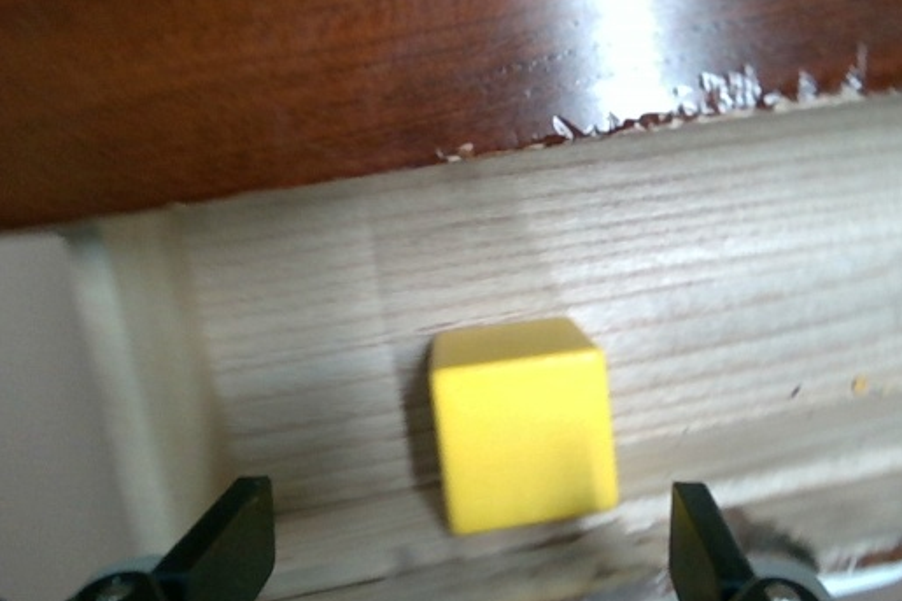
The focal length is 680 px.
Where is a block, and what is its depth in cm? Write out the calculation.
Position in the image: (522, 423)
Opposite edges: (436, 435), (611, 412)
Size in the image = sqrt((611 - 436)^2 + (435 - 412)^2) = 177 px
True size ≈ 5.0 cm
Distance = focal length * true size / size in the image = 680 * 5.0 / 177 = 19.2 cm
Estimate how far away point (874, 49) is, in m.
0.152
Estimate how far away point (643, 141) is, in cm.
23.2
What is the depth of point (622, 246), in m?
0.235
